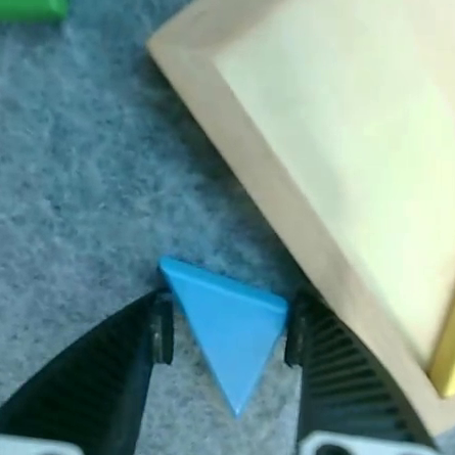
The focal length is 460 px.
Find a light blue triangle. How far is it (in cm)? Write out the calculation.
Position in the image: (226, 324)
Edge pixels: (196, 338), (279, 296)
Size in pixels = sqrt((279 - 196)**2 + (338 - 296)**2) = 93 px
Physical size ~ 2.3 cm
Distance from the camera = focal length * physical size / size in pixels = 460 * 2.3 / 93 = 11.4 cm
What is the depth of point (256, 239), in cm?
11.5
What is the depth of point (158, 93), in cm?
10.6
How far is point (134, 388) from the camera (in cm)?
9.2
